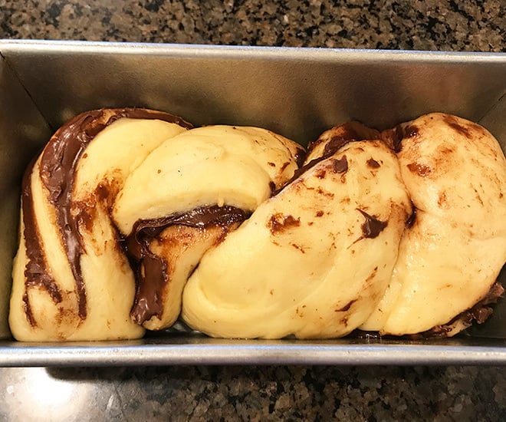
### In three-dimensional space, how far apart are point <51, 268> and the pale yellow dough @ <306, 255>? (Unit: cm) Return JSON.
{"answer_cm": 10.2}

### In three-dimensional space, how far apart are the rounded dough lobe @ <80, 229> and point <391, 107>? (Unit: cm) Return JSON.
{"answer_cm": 14.8}

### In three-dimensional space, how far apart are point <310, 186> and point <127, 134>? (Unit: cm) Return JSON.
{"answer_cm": 8.1}

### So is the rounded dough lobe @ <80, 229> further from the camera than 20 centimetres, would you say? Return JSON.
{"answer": true}

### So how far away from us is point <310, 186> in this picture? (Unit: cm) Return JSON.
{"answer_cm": 33.5}

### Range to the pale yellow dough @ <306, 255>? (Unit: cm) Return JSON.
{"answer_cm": 33.3}

